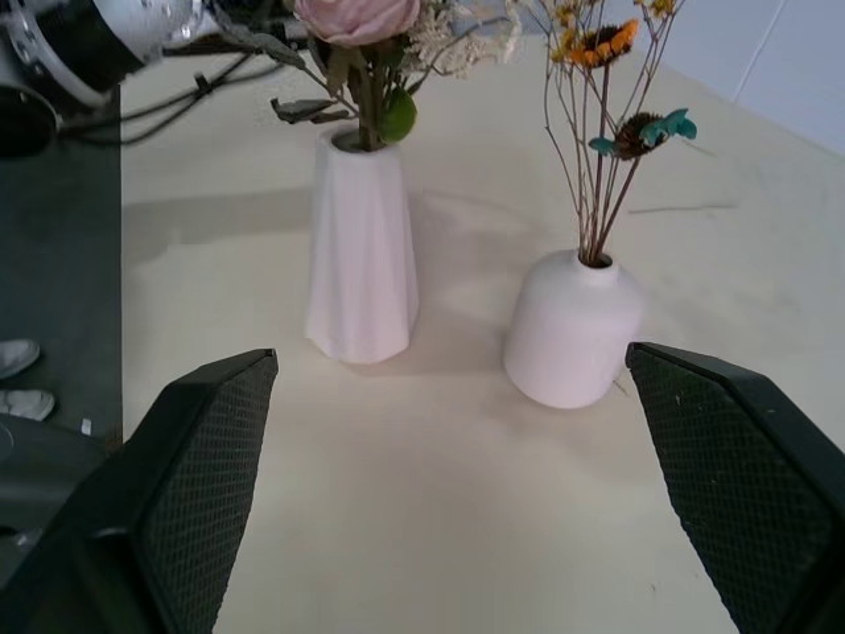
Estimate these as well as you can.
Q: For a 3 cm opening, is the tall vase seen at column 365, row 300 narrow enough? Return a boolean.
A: False
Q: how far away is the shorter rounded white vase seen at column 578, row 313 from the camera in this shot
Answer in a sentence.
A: The distance from the camera to the shorter rounded white vase seen at column 578, row 313 is 30.6 cm.
